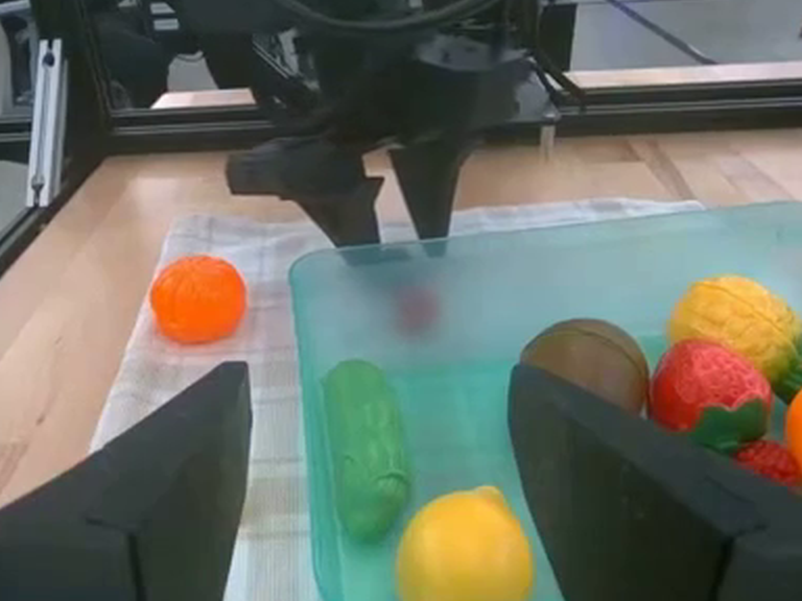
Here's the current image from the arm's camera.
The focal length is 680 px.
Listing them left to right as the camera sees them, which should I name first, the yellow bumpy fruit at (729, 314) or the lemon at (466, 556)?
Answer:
The lemon
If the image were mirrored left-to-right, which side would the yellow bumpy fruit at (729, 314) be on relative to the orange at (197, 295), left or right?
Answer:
Left
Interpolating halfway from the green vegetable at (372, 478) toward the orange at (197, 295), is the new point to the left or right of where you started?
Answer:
Left
